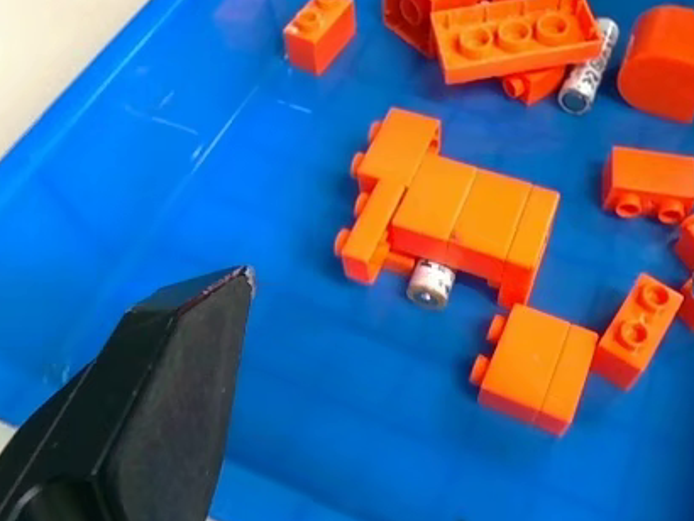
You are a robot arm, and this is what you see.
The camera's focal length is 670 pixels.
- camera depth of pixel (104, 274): 21.4 centimeters
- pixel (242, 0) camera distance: 23.6 centimeters
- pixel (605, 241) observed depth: 21.6 centimeters
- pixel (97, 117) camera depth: 19.3 centimeters
